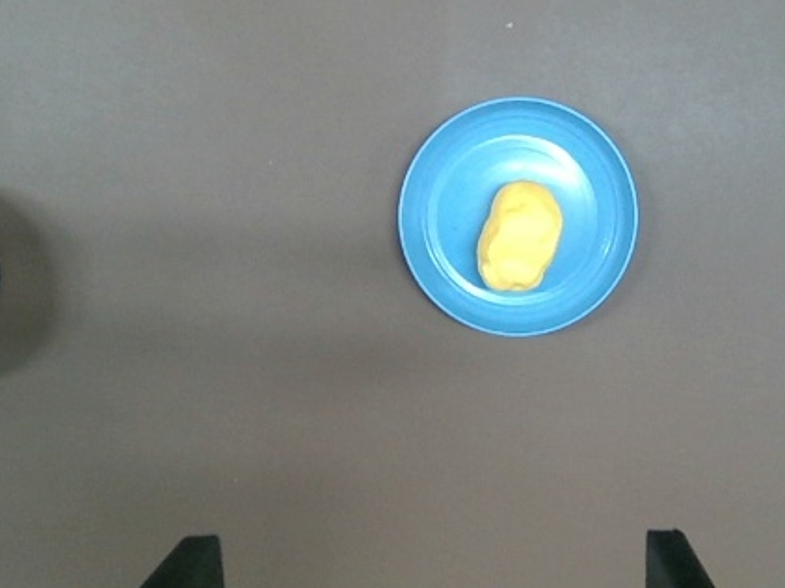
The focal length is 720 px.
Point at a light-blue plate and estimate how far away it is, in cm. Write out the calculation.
Location: (501, 140)
Endpoints: (399, 216), (637, 216)
Span in pixels = 637 - 399 = 238 px
Physical span ≈ 20.0 cm
Distance from the camera = focal length · physical span / span in pixels = 720 · 20.0 / 238 = 60.5 cm
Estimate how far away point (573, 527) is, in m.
0.667
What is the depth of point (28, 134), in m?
0.622
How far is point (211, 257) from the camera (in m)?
0.636
